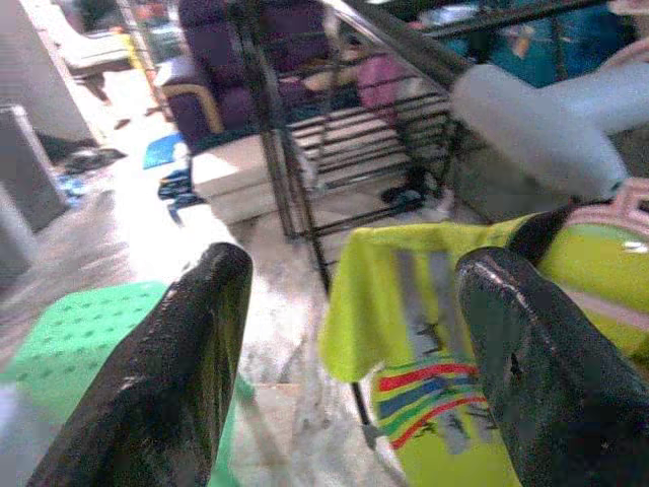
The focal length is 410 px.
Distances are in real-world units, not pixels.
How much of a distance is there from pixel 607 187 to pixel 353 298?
0.873ft

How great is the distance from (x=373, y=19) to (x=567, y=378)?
23.6 centimetres

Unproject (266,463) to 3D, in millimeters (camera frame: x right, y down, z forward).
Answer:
(-132, 473, 884)

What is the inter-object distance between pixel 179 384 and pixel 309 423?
964 mm

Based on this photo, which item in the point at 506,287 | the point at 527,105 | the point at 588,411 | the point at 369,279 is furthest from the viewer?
the point at 369,279

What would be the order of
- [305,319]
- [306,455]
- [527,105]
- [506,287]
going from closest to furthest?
1. [506,287]
2. [527,105]
3. [306,455]
4. [305,319]

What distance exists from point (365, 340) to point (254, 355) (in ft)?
2.634

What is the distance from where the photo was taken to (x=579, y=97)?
0.137m

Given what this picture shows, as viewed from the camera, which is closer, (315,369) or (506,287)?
(506,287)

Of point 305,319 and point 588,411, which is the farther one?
point 305,319

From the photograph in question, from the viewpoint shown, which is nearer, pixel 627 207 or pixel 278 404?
pixel 627 207

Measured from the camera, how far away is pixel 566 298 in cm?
7.4

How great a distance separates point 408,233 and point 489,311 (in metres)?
0.236

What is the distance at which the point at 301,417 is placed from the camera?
95.6cm

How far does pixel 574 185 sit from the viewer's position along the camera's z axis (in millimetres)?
128

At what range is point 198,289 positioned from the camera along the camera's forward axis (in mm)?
76

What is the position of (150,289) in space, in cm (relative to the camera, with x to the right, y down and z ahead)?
(-33.2, 8.8, 77.2)

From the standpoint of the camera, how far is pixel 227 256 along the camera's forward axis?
9.3 cm

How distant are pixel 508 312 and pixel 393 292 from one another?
27.6 centimetres

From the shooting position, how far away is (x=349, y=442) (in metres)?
0.892

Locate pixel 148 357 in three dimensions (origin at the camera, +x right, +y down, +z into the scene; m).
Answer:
(-0.026, 0.017, 0.060)

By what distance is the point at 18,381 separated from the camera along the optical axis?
2.125ft

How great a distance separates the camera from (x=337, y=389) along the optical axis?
0.998 meters
